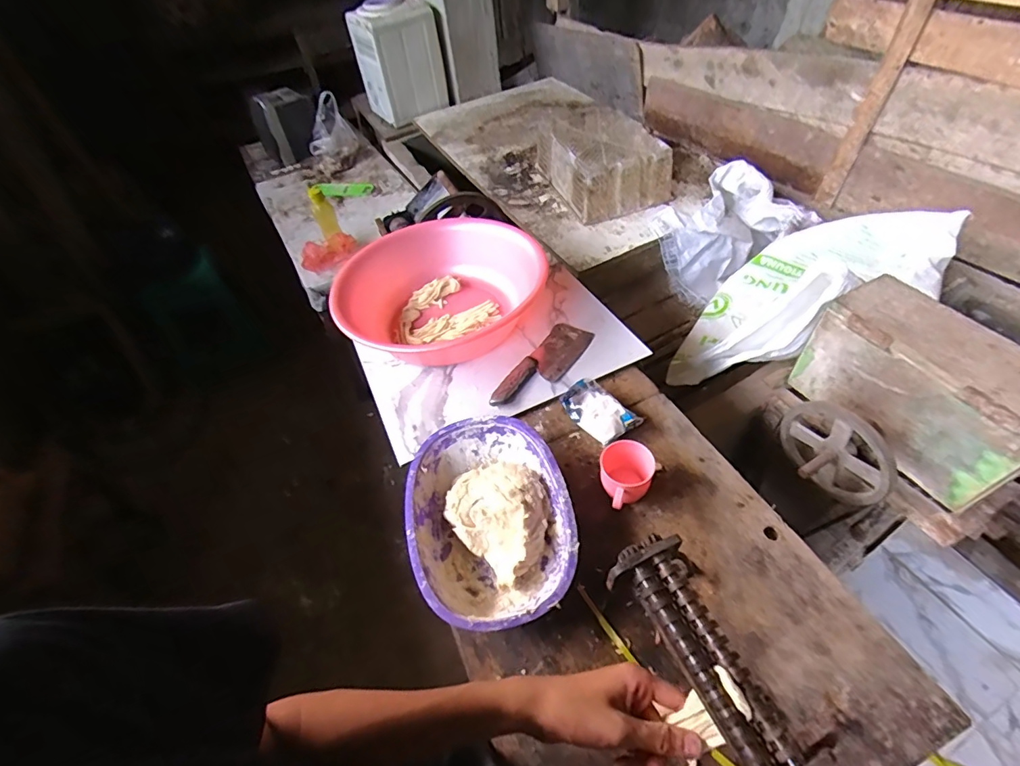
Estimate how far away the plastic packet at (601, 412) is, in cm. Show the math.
Endpoints: (568, 389), (625, 433)
True size: about 12.1 cm
Size in pixels = sqrt((625 - 568)^2 + (433 - 389)^2) = 72 px
Focal length: about 480 px
Depth = focal length * true size / size in pixels = 480 * 12.1 / 72 = 80.7 cm
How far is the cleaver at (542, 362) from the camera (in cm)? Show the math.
Endpoints: (575, 326), (497, 406)
True size: about 20.6 cm
Size in pixels = sqrt((575 - 497)^2 + (406 - 326)^2) = 112 px
Depth = focal length * true size / size in pixels = 480 * 20.6 / 112 = 88.3 cm
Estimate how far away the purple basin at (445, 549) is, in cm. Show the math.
Endpoints: (491, 416), (491, 632)
True size: about 30.3 cm
Size in pixels = 632 - 416 = 216 px
Depth = focal length * true size / size in pixels = 480 * 30.3 / 216 = 67.3 cm
